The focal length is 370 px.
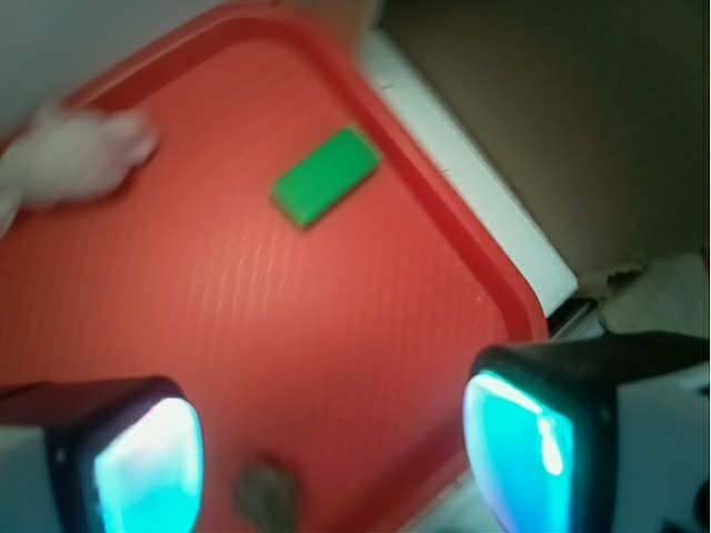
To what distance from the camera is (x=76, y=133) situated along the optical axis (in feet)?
0.578

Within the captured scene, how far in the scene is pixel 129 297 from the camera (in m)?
0.199

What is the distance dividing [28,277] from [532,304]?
29.1 centimetres

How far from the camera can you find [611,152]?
173 mm

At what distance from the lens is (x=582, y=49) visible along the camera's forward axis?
0.154 metres

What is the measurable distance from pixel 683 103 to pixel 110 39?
27.9 centimetres

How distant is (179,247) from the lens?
0.206 meters

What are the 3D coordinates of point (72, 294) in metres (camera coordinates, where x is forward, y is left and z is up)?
(0.195, 0.147, -0.013)

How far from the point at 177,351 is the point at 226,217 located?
0.080 metres

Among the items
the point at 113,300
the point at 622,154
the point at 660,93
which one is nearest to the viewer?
the point at 660,93

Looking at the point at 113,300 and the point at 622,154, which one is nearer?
the point at 622,154

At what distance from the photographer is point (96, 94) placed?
0.653 feet

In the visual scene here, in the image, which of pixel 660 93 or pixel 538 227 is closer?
pixel 660 93

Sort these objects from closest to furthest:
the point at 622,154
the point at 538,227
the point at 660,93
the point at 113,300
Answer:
the point at 660,93 → the point at 622,154 → the point at 113,300 → the point at 538,227

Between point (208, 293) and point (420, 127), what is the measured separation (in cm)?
16.9

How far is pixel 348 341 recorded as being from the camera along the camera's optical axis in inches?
8.34

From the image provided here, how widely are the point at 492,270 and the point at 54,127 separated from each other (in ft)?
0.822

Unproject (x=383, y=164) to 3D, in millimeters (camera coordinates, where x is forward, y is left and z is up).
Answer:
(228, -29, 67)

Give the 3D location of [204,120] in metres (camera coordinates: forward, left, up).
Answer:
(0.217, 0.080, 0.091)

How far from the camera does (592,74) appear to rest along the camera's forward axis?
0.157 m

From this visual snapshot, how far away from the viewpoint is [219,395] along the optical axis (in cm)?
19.9

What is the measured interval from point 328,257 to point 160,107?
0.448 ft

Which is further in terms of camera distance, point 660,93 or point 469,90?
point 469,90
